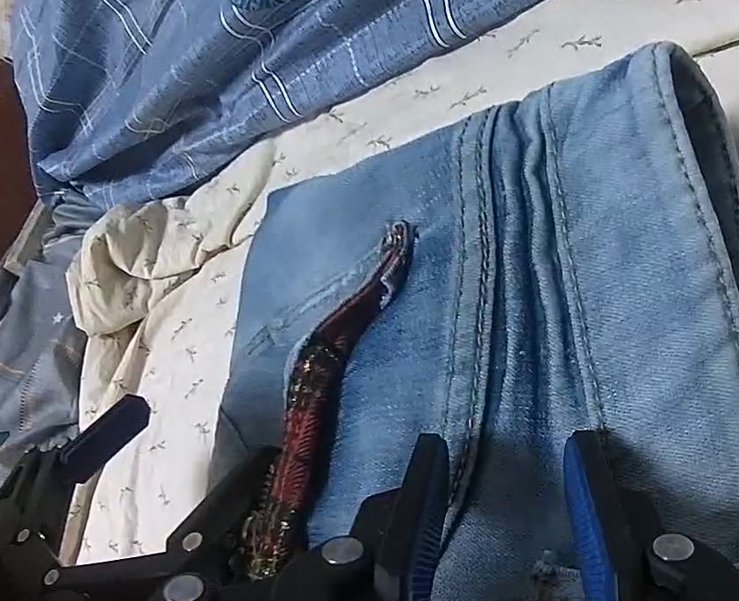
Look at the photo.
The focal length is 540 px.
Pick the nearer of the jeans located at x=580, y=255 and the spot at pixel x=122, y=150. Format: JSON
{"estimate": "jeans located at x=580, y=255"}
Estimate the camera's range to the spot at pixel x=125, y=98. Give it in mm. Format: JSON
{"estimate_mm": 524}
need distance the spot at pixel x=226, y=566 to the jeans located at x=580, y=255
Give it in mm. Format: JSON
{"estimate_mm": 135}
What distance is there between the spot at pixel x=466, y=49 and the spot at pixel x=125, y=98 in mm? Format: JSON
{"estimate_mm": 393}
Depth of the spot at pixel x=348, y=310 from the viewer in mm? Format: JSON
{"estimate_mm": 160}
